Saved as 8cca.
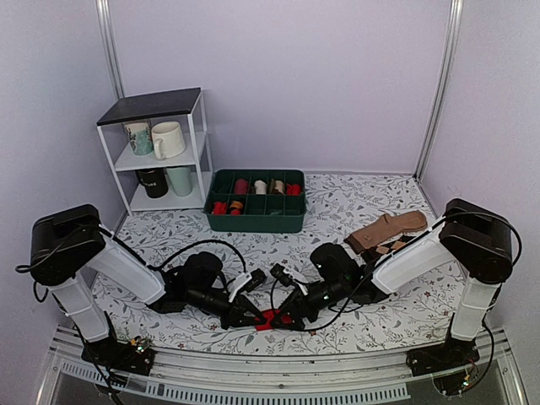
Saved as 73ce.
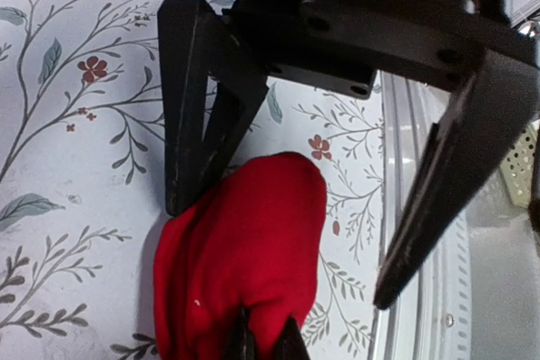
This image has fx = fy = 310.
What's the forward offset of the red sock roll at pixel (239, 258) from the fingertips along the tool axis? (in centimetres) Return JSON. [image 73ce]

{"estimate_cm": 0.7}

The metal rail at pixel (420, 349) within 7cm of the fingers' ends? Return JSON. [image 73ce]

{"estimate": false}

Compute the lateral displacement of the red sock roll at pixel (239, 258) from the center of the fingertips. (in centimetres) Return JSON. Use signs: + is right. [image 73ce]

{"right_cm": -0.7}

